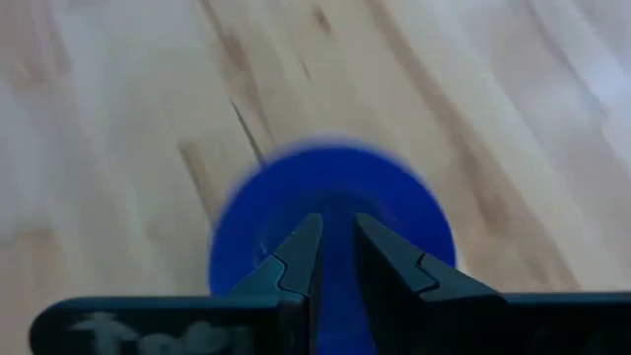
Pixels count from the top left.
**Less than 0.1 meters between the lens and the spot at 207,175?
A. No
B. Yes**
A

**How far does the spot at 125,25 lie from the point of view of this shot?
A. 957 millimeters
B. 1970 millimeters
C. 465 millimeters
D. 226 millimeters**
D

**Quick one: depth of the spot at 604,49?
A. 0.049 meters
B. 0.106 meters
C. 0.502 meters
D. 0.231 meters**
D

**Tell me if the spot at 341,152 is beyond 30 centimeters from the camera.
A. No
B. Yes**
A

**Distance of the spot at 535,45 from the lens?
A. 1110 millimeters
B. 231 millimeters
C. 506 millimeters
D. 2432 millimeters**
B

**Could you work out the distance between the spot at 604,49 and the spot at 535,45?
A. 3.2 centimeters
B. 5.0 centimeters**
B

